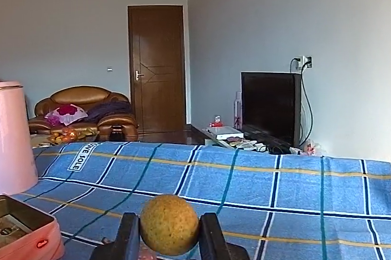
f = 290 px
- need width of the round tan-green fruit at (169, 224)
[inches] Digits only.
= 0.9
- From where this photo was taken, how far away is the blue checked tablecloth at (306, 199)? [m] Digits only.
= 0.406
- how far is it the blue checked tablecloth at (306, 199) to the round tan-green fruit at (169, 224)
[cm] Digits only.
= 36.9
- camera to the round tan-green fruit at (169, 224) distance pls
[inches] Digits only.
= 4.3
